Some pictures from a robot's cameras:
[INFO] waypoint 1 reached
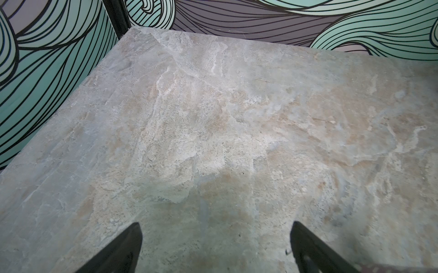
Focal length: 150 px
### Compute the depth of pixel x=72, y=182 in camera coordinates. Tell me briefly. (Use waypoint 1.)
Around 16.1 centimeters.

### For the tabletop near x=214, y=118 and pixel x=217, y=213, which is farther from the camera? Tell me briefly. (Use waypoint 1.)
The tabletop near x=214, y=118, by depth.

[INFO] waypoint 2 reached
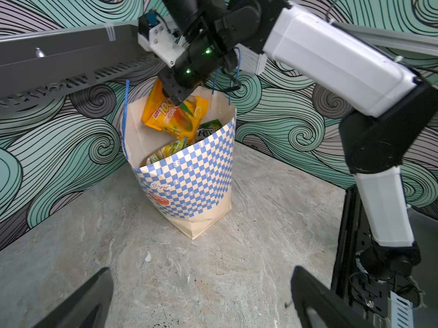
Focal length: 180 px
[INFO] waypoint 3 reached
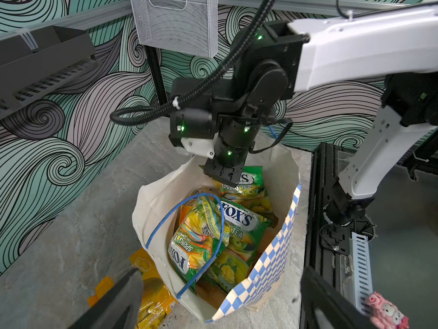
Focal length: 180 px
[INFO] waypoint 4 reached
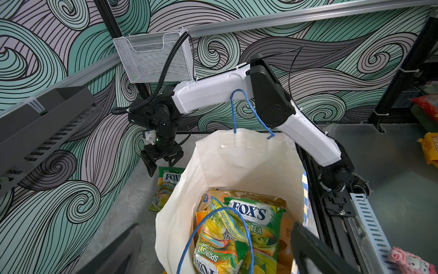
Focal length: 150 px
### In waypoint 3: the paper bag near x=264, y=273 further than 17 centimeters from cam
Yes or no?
yes

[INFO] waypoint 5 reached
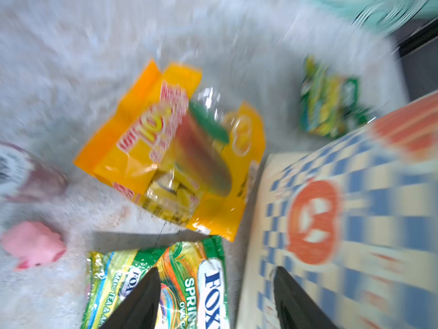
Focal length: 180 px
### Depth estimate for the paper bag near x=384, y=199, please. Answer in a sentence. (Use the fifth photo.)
I'd estimate 8.1 centimeters.

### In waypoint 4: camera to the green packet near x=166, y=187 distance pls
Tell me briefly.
Approximately 55.6 centimeters.

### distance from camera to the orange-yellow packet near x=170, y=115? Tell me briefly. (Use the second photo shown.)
43.9 centimeters from the camera.

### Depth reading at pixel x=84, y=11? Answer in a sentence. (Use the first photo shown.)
I'd estimate 29.0 centimeters.

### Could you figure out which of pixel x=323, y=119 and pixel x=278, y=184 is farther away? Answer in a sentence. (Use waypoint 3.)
Pixel x=323, y=119 is further.

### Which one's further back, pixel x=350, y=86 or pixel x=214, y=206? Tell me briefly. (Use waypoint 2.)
pixel x=214, y=206

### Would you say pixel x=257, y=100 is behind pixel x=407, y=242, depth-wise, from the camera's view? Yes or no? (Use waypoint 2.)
yes

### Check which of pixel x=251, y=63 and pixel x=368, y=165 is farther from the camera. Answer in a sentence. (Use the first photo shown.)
That would be pixel x=251, y=63.

